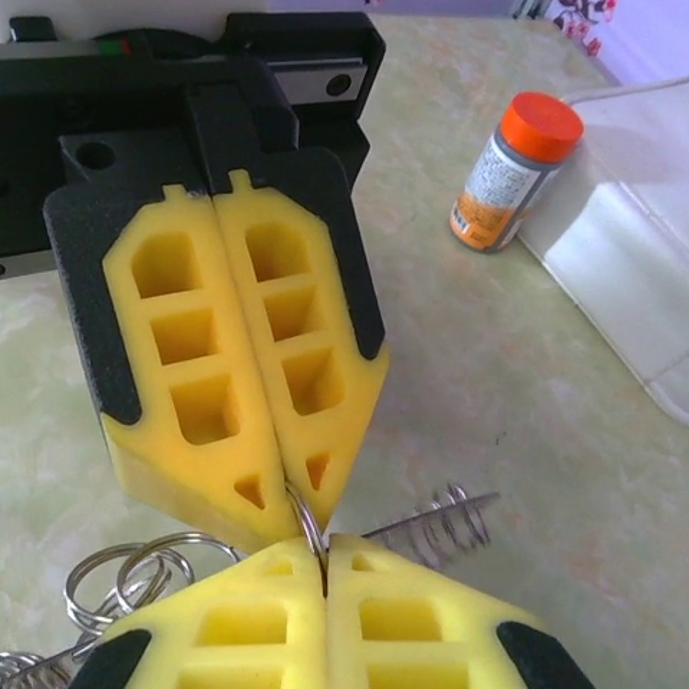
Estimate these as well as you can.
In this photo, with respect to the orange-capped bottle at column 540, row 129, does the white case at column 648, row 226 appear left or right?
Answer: right
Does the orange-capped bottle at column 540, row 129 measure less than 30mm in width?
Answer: no
